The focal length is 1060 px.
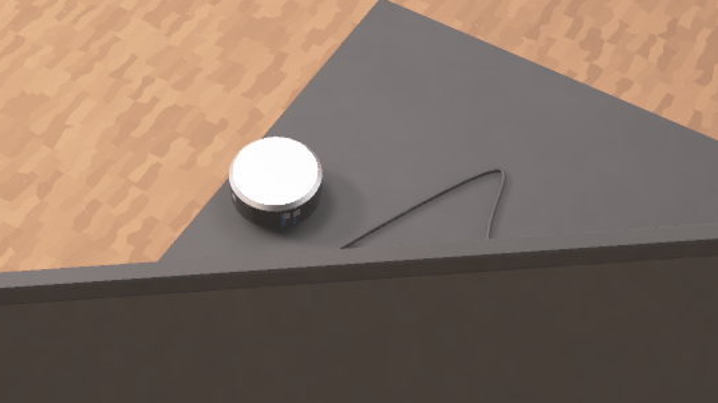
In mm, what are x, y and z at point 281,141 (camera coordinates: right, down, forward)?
(-71, -56, 975)

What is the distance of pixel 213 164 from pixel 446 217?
0.861 m

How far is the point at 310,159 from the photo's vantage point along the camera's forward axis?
37.91 inches

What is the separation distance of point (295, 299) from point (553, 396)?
0.150 metres

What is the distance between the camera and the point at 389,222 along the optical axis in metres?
0.966

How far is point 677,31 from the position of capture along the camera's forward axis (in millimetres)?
1991

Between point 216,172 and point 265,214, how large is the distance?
2.748ft

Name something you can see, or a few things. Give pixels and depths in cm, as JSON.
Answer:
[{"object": "can", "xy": [275, 182], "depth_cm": 94.6}]

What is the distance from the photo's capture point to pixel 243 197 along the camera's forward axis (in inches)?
36.93

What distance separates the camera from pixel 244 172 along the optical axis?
952mm

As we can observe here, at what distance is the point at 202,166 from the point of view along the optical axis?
176.5 centimetres

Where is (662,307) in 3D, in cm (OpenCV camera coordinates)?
(11.5, 4.0, 41.2)

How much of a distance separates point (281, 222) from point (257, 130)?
0.884 meters

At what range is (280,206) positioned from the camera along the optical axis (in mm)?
933

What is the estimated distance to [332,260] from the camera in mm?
366
